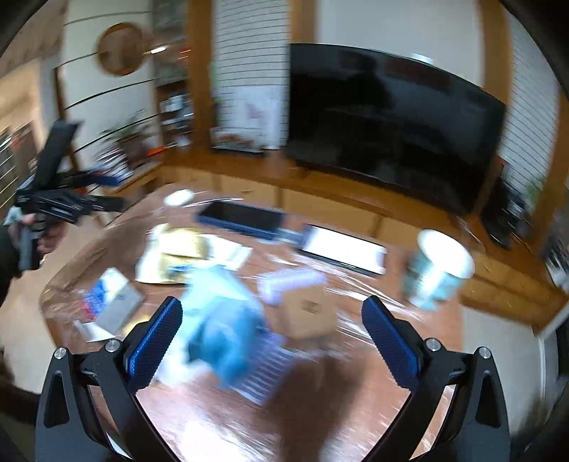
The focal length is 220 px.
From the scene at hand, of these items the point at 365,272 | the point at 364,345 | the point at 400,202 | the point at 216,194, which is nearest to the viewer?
the point at 364,345

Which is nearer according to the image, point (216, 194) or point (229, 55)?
point (216, 194)

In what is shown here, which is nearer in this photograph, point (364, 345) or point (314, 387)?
point (314, 387)

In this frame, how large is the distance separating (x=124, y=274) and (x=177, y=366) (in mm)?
198

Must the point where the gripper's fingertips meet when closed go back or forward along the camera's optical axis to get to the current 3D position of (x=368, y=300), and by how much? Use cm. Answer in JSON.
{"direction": "back", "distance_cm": 2.9}

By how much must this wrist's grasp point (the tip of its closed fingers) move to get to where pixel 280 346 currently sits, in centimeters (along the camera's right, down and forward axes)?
(0.6, 8.4, 9.7)

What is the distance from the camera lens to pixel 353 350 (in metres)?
0.22

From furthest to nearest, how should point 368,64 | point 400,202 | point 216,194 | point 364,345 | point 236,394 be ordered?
point 400,202 > point 368,64 > point 216,194 > point 364,345 > point 236,394

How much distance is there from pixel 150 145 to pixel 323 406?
87.12 inches

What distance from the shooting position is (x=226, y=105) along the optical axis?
1.54m

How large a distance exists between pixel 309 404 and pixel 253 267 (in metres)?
0.20

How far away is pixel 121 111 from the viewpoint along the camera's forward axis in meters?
1.25

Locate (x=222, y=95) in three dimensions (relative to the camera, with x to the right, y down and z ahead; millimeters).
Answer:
(-423, -1199, 1505)

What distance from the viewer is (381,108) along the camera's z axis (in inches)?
32.97

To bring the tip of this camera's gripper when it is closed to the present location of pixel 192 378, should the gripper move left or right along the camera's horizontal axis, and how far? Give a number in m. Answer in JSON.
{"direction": "left", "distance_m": 0.089}

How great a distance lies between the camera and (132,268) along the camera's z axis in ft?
1.00

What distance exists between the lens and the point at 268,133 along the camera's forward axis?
5.030ft

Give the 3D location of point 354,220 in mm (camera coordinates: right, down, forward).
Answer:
(431, -103, 1118)

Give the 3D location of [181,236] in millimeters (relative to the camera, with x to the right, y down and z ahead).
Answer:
(-135, -5, 300)

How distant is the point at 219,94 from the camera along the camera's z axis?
150.9 centimetres

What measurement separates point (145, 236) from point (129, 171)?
1455 millimetres

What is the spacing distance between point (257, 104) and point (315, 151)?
70.0 centimetres

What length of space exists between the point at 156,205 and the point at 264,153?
123.3cm

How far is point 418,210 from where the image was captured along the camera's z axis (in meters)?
1.00

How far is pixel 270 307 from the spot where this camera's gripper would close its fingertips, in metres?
0.14

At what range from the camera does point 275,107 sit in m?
1.41

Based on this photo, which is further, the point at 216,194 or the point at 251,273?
the point at 216,194
